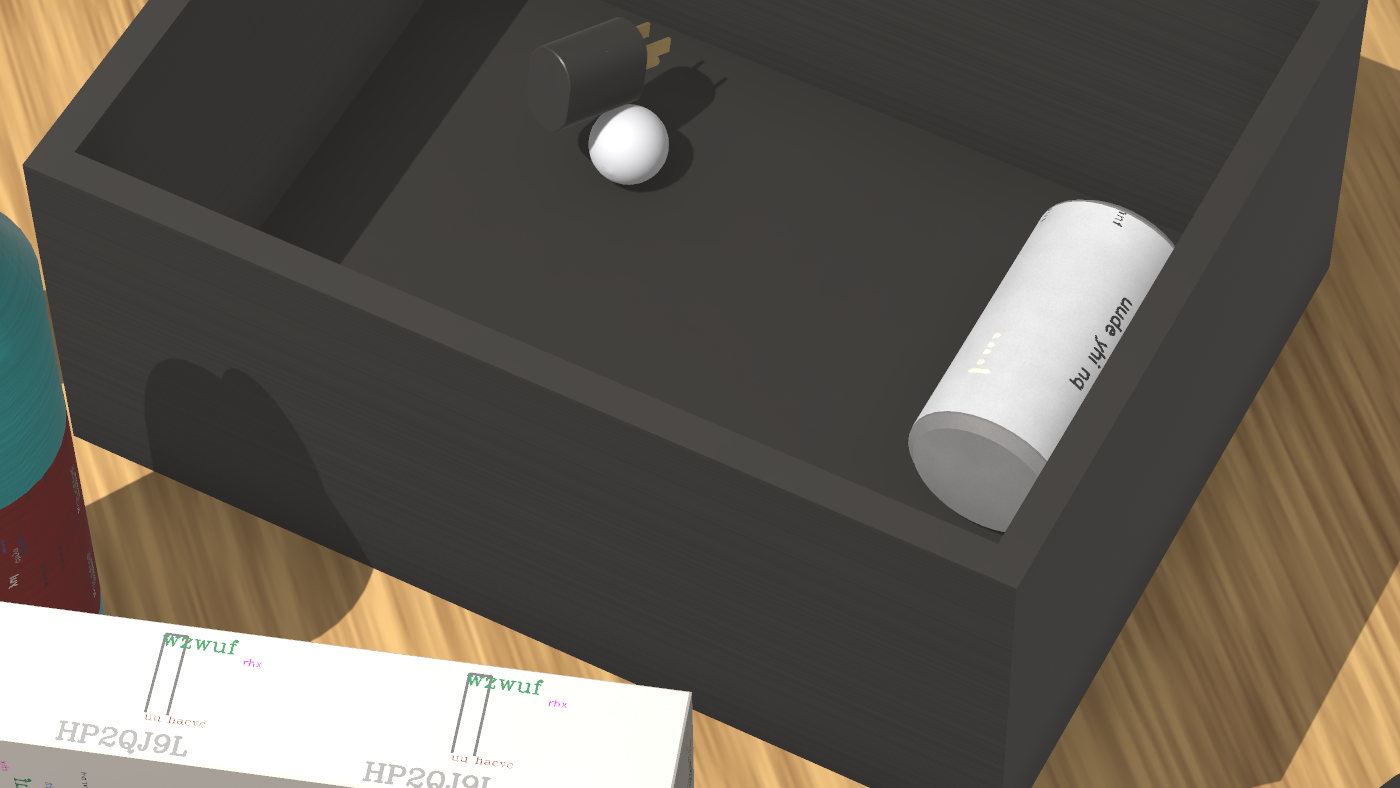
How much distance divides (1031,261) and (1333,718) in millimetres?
210

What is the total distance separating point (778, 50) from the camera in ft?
6.888

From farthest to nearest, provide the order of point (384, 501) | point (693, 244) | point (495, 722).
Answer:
point (693, 244), point (384, 501), point (495, 722)

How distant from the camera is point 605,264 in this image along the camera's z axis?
205.4 cm

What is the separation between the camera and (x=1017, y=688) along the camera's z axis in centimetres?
182.4

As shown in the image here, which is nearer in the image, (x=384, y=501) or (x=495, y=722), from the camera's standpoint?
(x=495, y=722)

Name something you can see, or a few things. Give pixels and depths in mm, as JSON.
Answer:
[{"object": "can", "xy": [1034, 357], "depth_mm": 1943}]

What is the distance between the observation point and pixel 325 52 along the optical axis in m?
2.058

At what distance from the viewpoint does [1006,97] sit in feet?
6.721

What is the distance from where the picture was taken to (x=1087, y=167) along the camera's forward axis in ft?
6.750

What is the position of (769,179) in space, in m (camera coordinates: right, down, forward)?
(0.028, -0.086, 2.078)

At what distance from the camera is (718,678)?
1907 millimetres

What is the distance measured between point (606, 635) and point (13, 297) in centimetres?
29.2

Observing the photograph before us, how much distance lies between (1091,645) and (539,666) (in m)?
0.208

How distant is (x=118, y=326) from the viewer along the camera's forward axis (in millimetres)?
1929

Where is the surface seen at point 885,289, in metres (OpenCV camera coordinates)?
(0.073, -0.041, 2.045)

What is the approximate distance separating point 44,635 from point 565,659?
11.56 inches

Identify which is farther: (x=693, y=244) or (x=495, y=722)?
(x=693, y=244)
